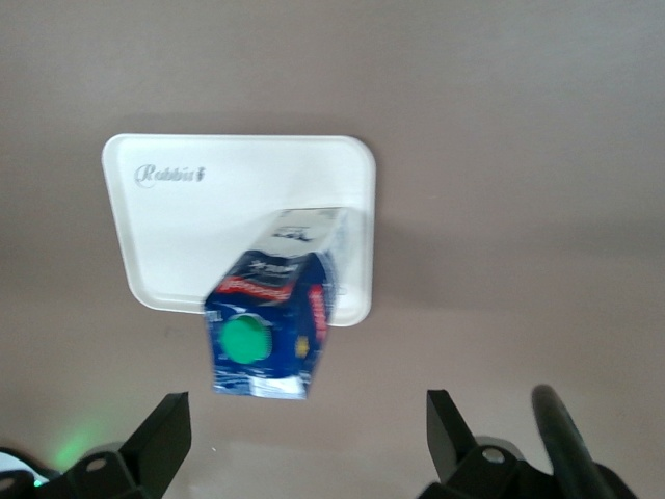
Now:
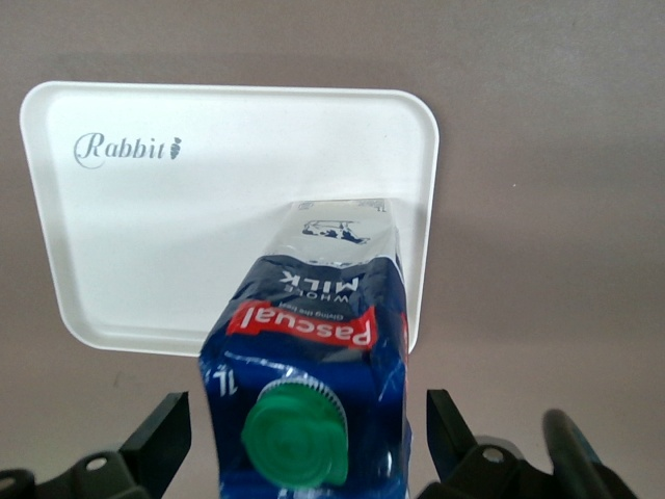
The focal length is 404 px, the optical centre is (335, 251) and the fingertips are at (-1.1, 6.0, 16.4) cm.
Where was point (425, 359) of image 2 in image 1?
[379, 320]
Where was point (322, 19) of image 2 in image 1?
[294, 88]
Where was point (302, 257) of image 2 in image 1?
[270, 251]
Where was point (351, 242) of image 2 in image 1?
[302, 241]
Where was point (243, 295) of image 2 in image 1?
[230, 273]
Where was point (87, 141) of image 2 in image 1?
[144, 170]
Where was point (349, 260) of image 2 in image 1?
[297, 253]
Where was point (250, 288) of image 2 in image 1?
[234, 269]
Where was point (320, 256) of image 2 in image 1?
[281, 250]
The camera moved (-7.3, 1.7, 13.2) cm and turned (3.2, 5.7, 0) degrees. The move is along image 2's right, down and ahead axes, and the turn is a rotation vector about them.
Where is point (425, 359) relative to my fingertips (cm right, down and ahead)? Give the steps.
Match in image 1: (379, 320)
Lens distortion: small
Corrected for the turn = (379, 320) rotated by (-3.2, -5.7, 0) degrees = (339, 343)
Shift in x = 339 - 425 = -86 px
Pixels from centre = 339 - 335 = 4 px
Depth = (focal length * move right - pixels from centre * move ahead) / shift = (404 * (-7.3) - 4 * 13.2) / (-86) = (-2949.2 - 52.8) / (-86) = -3002 / (-86) = 34.9 cm
Right of the camera = (x - centre x) * depth / focal length = (425 - 335) * 34.9 / 404 = 7.8 cm
Down from the camera = (y - centre y) * depth / focal length = (359 - 251) * 34.9 / 404 = 9.3 cm
Offset = (right, down, depth) - fingertips = (7.8, 9.3, 34.9) - (-1.1, 6.0, 16.4) = (8.9, 3.3, 18.5) cm
Between the fingers? no
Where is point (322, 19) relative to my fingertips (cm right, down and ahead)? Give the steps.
Match in image 1: (294, 88)
Lens distortion: small
Corrected for the turn = (294, 88) rotated by (-3.2, -5.7, 0) degrees = (254, 111)
Shift in y = 111 - 19 = 92 px
Pixels from centre = 111 - 251 = -140 px
Depth = (focal length * move down - pixels from centre * move ahead) / shift = (404 * 1.7 - (-140) * 13.2) / 92 = (686.8 - (-1848)) / 92 = 2534.8 / 92 = 27.6 cm
Right of the camera ~ -0.9 cm
Down from the camera ~ -16.0 cm
Offset = (right, down, depth) - fingertips = (-0.9, -16.0, 27.6) - (-1.1, 6.0, 16.4) = (0.2, -22.0, 11.2) cm
Between the fingers? no
